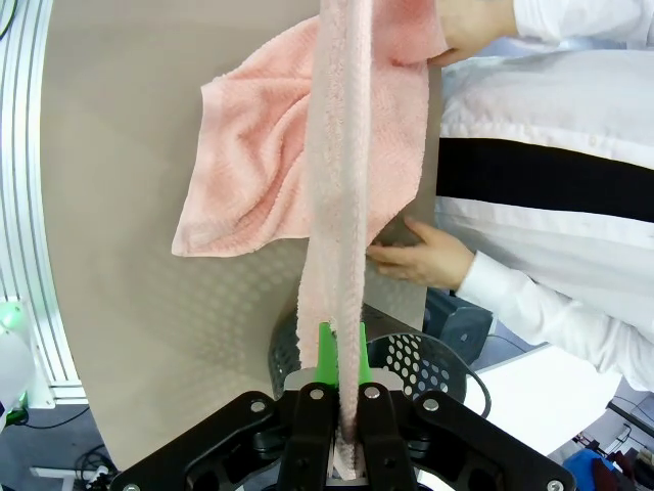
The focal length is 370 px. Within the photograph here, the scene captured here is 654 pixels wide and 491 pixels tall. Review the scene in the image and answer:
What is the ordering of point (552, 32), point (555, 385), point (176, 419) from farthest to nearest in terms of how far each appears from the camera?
point (555, 385), point (176, 419), point (552, 32)

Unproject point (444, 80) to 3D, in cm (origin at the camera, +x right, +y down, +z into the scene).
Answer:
(19.4, -28.8, 55.3)

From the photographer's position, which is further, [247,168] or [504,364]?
[504,364]

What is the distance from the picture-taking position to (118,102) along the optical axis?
0.391 metres

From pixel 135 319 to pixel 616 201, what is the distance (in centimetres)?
63.7

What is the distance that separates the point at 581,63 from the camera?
35.3 cm

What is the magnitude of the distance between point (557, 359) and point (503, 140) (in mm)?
784

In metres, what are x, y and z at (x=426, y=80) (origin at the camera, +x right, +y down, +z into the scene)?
(0.148, -0.258, 0.501)

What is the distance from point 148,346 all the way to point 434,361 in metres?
0.401

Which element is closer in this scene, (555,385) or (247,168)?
(247,168)

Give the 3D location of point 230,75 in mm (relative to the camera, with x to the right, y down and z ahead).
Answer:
(-122, -220, 413)

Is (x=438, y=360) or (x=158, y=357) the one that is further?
(x=158, y=357)

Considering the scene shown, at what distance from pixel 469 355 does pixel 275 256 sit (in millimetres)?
1203

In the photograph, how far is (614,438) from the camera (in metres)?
3.529

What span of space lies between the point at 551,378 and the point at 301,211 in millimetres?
942

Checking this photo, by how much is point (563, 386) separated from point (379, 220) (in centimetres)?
96.8

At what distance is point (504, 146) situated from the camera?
0.456 metres

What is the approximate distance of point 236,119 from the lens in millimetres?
415

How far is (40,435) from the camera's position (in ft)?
4.095

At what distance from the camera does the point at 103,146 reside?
39.9 cm

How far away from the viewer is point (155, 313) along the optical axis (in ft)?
1.572

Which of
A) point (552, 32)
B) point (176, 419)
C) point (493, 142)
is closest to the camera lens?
point (552, 32)

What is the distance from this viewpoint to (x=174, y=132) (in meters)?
0.428
